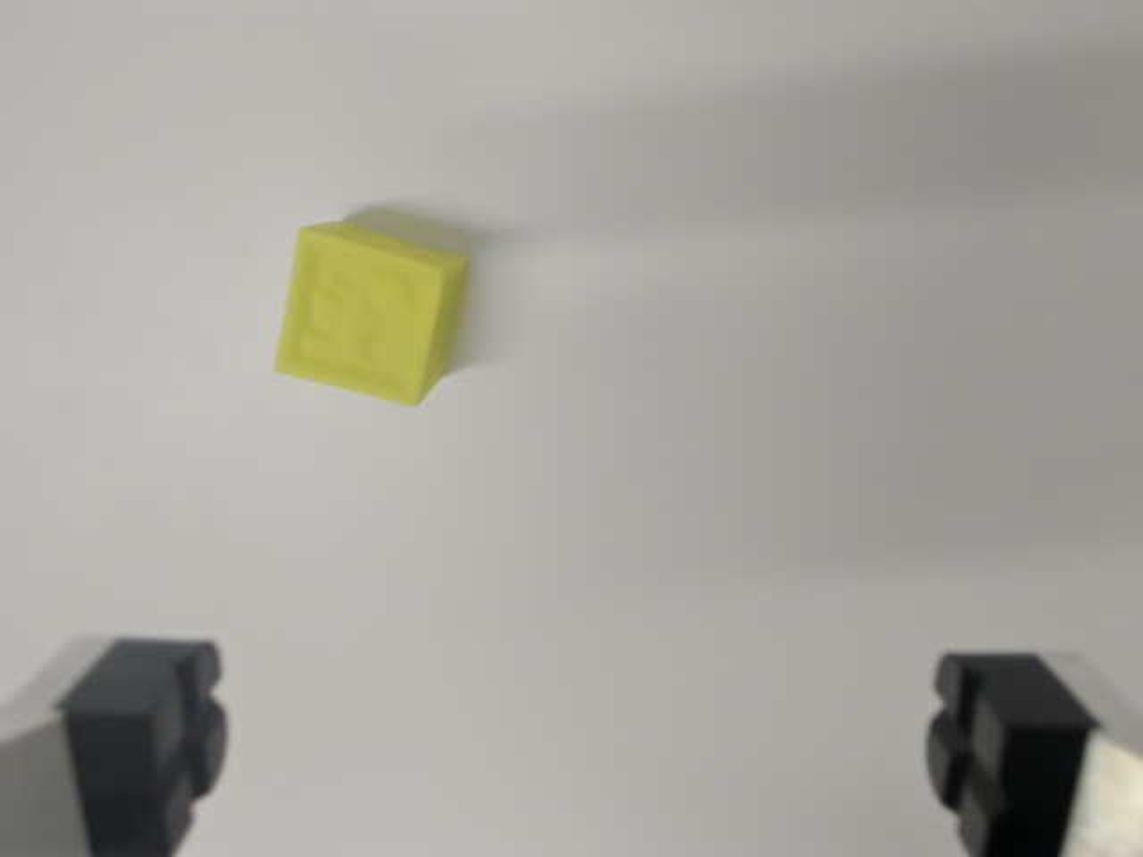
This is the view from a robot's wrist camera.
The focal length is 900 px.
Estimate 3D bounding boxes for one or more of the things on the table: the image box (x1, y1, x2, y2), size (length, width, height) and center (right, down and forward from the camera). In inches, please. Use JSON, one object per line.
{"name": "yellow cube", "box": [277, 223, 468, 405], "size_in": [2.4, 2.2, 2.0], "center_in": [-2.9, -1.9, 14.2]}

